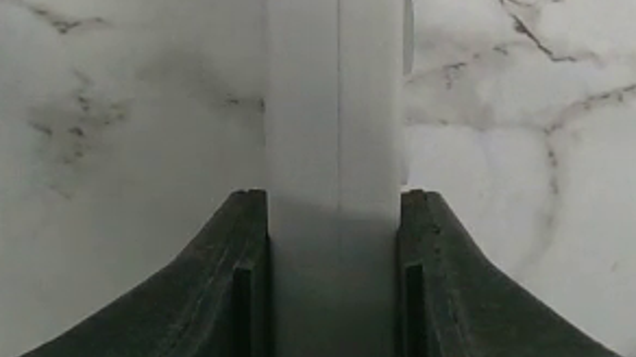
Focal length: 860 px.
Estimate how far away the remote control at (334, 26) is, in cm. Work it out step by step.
Actual size: about 1.8 cm
Edges: (266, 26), (404, 26)
Apparent size = 404 - 266 = 138 px
Distance = focal length * actual size / apparent size = 860 * 1.8 / 138 = 11.2 cm
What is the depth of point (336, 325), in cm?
12.4
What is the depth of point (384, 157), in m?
0.120
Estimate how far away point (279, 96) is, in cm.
11.6
